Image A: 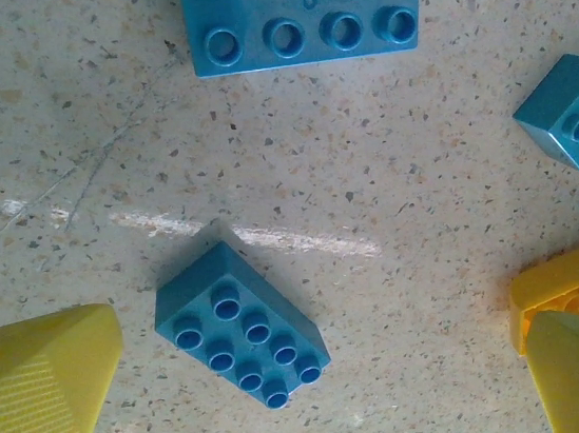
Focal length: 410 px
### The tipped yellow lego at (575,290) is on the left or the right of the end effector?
To reach the tipped yellow lego at (575,290), the hand has to go right.

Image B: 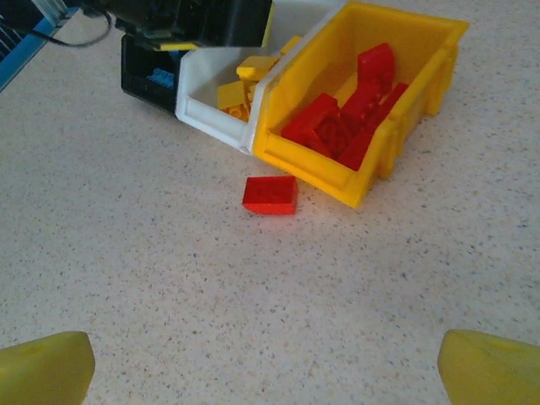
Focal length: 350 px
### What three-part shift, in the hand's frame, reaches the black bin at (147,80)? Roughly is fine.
The fingertips will meet the black bin at (147,80) after a gripper-frame move of 14 cm to the left, 3 cm up and 40 cm forward.

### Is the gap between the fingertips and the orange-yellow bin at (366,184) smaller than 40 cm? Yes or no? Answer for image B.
Yes

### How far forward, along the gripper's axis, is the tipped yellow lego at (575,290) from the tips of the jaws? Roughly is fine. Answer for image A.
The forward distance from the fingertips along the gripper's axis to the tipped yellow lego at (575,290) is 8 cm.

